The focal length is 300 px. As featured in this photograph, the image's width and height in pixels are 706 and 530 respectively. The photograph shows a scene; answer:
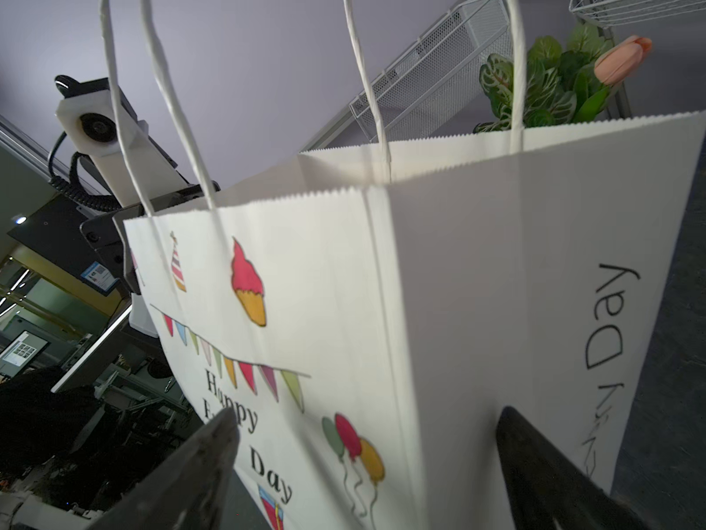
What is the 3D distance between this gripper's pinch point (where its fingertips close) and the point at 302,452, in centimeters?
3.5

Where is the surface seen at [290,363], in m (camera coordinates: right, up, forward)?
(-0.021, -0.031, 0.101)

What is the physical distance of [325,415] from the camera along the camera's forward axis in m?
0.096

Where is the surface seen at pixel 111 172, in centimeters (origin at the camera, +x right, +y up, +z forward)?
(-17.9, 6.4, 22.5)

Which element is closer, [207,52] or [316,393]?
[316,393]

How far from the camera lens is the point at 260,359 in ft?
0.377

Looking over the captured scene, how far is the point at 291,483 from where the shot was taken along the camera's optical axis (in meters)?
0.131

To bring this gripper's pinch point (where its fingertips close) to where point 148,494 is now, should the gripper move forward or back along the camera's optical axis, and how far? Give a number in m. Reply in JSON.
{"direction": "back", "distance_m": 0.032}

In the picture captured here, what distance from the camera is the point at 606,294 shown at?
0.109 m

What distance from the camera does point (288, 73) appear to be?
1.917 feet

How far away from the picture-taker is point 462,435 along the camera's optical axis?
0.083m

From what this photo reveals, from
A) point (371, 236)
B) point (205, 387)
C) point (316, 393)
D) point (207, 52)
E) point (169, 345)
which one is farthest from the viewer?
point (207, 52)

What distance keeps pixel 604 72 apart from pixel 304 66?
1.608 ft

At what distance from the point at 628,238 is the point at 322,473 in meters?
0.137

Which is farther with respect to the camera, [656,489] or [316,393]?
[656,489]

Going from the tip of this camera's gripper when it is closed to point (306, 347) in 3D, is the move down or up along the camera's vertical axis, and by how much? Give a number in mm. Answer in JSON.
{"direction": "up", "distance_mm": 25}

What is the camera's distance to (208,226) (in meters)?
0.113

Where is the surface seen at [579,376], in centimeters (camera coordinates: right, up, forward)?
(8.9, -4.1, 11.4)

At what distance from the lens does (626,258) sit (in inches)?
4.23

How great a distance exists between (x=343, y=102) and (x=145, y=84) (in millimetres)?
388

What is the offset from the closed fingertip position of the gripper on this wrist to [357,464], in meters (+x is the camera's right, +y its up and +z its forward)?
(-0.003, -0.009, -0.004)

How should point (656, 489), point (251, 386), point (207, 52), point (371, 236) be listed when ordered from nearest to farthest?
point (371, 236), point (251, 386), point (656, 489), point (207, 52)

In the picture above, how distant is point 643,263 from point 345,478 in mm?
135

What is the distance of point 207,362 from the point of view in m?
0.158

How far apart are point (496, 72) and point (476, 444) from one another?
453 millimetres

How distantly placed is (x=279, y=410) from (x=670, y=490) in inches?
15.78
